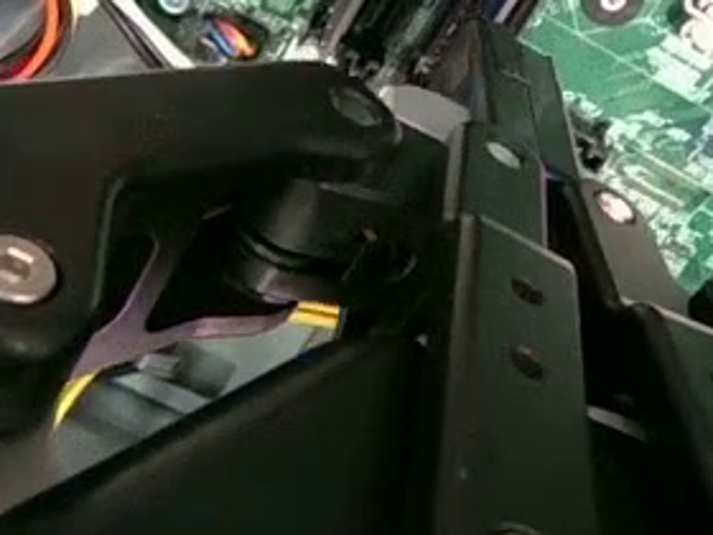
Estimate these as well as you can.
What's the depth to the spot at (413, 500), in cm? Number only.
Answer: 7.3
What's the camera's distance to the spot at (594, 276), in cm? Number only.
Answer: 11.6
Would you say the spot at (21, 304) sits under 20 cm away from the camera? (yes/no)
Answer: Yes
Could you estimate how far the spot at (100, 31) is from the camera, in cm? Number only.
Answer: 21.4
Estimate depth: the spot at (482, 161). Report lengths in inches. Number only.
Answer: 4.7
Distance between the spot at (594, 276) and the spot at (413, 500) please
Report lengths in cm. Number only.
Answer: 5.1
